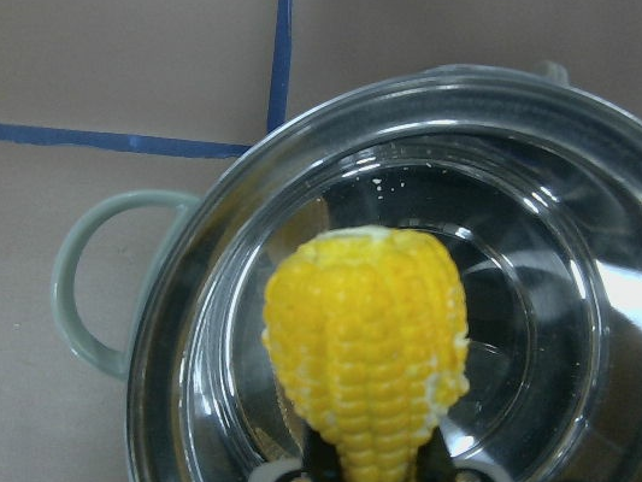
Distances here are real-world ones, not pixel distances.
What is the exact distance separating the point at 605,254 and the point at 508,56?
0.134 m

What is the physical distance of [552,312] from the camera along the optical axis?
28.3 centimetres

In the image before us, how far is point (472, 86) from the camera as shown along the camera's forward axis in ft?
0.617

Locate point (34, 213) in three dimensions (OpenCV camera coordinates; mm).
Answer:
(-158, -15, 309)

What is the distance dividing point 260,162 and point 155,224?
0.496 feet

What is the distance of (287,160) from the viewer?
18.7 centimetres

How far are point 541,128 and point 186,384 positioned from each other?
157 mm

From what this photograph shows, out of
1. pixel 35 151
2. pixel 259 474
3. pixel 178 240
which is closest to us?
pixel 259 474

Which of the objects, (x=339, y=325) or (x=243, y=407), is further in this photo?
(x=243, y=407)

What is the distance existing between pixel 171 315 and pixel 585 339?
7.96 inches

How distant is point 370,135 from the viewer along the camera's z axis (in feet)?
0.631

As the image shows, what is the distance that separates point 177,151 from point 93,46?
73mm

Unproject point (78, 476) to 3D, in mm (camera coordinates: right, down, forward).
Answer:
(-138, 134, 319)

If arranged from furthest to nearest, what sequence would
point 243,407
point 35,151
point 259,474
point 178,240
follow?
point 35,151
point 243,407
point 178,240
point 259,474

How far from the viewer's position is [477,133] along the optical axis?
0.207 meters

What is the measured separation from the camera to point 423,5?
317mm

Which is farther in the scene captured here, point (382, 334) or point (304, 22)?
point (304, 22)

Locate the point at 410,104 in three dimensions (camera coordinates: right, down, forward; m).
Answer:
(0.030, -0.046, 0.188)

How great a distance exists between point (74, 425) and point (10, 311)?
0.074m

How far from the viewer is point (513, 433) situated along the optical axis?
291 millimetres

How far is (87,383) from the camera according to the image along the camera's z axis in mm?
317

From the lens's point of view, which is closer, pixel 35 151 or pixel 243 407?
pixel 243 407

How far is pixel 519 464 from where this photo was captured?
0.943 feet
